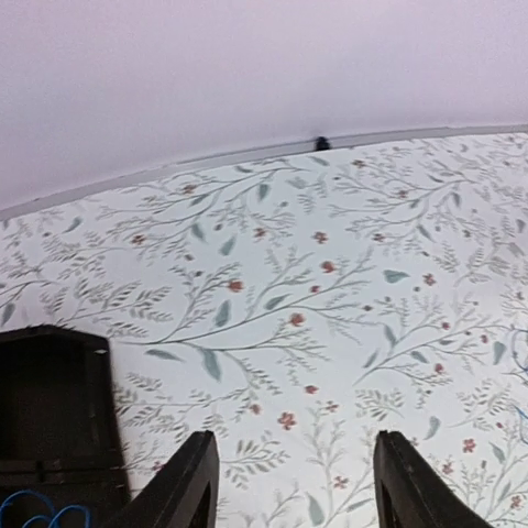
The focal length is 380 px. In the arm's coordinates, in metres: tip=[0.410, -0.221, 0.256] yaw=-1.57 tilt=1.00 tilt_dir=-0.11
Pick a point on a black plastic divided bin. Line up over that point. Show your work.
Black plastic divided bin: pixel (31, 418)
Where the gripper would land: (250, 459)
Offset right in the picture: about -0.222 m
Offset up in the picture: about 0.009 m
Picture right, in the arm's axes = (cos(yaw), sin(yaw)) = (cos(-1.57), sin(-1.57)) = (0.001, -1.000)
Picture up, in the arm's axes = (-sin(yaw), cos(yaw)) = (1.000, 0.001)
Move = offset right * picture right + offset up * picture up = -0.222 * (0.001, -1.000) + 0.009 * (1.000, 0.001) = (0.009, 0.222) m
Goal = tip + move = (0.410, -0.221) + (0.009, 0.222) = (0.419, 0.001) m
Distance to move = sqrt(0.009^2 + 0.222^2) = 0.222 m
Already lined up (within 0.02 m)? 0.222 >= 0.02, so no
